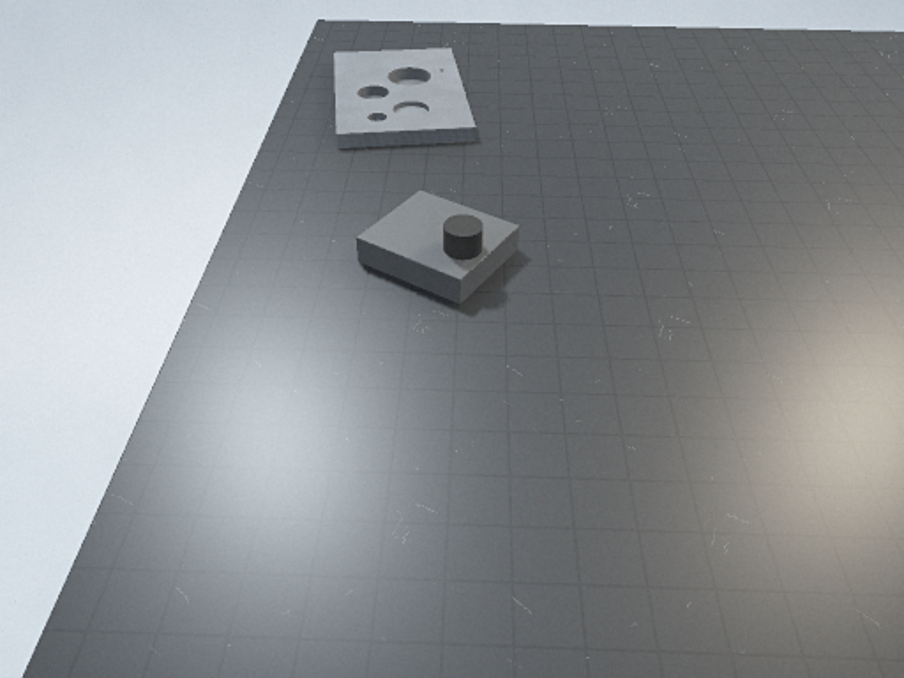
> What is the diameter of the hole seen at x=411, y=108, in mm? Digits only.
38
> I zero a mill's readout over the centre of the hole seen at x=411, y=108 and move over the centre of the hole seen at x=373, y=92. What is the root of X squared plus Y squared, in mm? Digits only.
59
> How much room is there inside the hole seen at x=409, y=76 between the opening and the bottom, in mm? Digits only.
14
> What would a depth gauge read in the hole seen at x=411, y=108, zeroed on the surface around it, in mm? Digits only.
6
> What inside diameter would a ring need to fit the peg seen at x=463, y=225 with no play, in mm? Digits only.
31
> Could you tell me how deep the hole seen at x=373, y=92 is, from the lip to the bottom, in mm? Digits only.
12
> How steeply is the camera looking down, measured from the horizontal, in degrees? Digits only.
41
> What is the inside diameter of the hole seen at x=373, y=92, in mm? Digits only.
35
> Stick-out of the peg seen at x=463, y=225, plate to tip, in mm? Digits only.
22
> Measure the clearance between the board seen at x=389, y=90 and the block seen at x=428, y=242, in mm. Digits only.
130
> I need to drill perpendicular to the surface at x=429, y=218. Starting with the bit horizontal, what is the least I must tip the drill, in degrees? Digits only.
90
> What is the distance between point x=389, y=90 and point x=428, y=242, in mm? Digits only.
309
